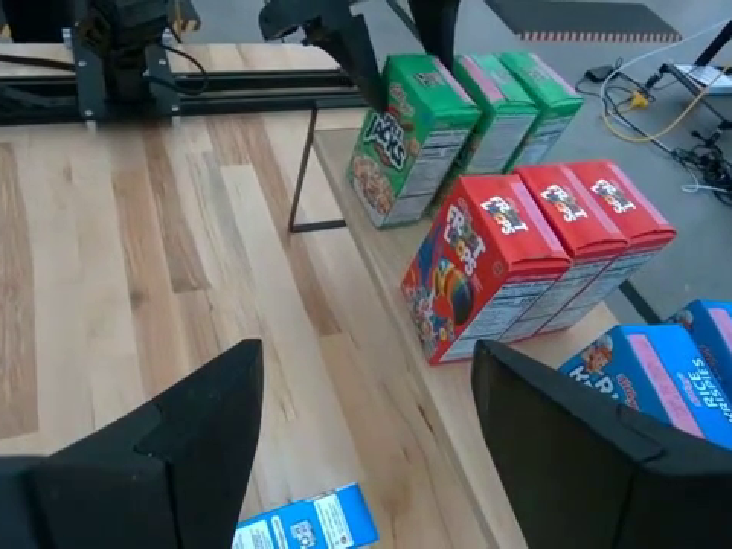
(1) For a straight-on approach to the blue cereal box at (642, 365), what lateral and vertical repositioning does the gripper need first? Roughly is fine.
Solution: Aligning the claw with the blue cereal box at (642, 365) in the gripper's frame takes 15 centimetres to the right and 7 centimetres down.
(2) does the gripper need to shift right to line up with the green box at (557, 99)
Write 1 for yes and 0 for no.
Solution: 1
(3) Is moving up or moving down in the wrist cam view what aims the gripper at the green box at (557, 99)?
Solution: To aim directly at the green box at (557, 99), the end effector must shift, in its own camera frame, up.
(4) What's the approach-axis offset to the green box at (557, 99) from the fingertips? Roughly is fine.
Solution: In the pointing direction, the distance still to close between the jaws and the green box at (557, 99) is 30 centimetres.
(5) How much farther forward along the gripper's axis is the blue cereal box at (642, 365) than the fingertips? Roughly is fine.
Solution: The forward offset of the blue cereal box at (642, 365) from the gripper's fingertips along the tool axis is 11 centimetres.
